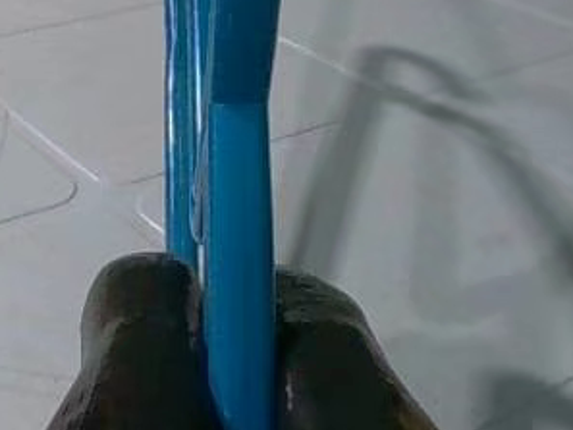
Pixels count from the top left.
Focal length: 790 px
How far does the point at [481, 282] lie from the point of view of this shot (m)? Tell me briefly. The point at [481, 282] sits about 0.196 m away.
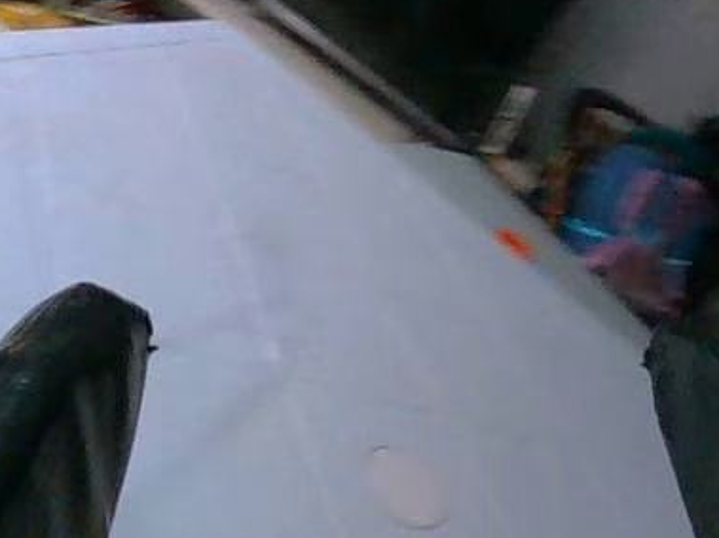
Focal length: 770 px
How far does the point at [283, 366] lie from the point of view of this shot (m)? Tell me briefly. The point at [283, 366] sits about 0.388 m away.
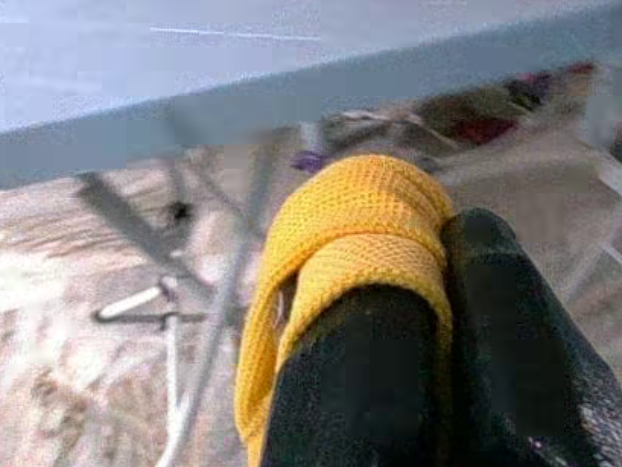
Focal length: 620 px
How far does the point at [53, 157] lie from the point of view of this shot (m)? Tell me briefly. The point at [53, 157] sits about 0.394 m away.
